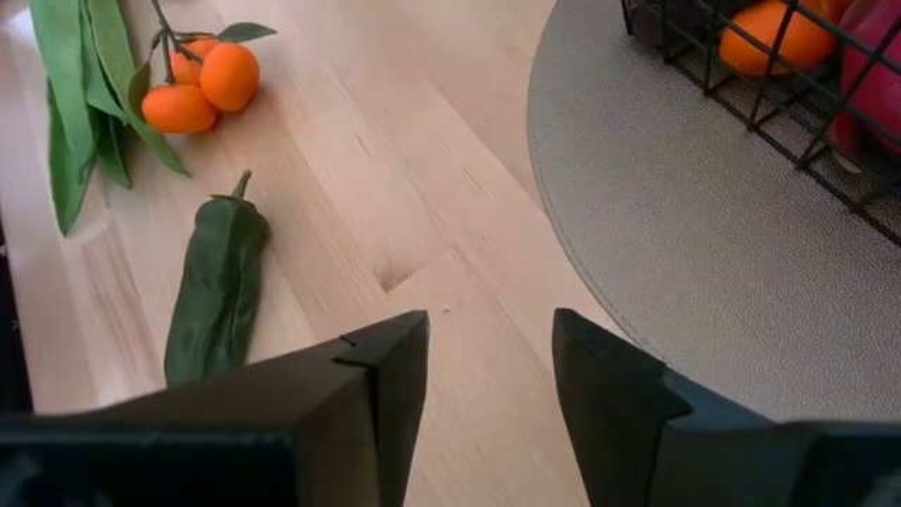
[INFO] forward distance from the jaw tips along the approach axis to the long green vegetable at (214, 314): 13.2 centimeters.
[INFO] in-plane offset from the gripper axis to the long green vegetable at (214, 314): Left 14.2 centimeters, down 6.5 centimeters.
